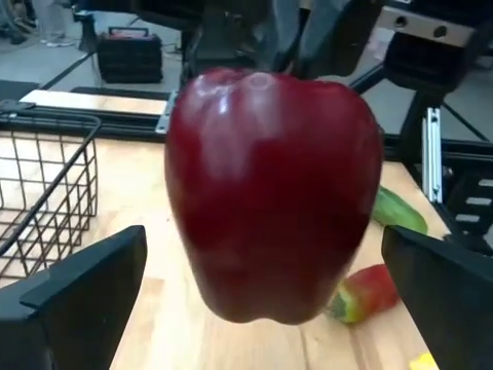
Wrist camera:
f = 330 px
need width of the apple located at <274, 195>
I'd estimate 6.0 cm.
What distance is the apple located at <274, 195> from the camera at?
It's about 8.5 cm away.
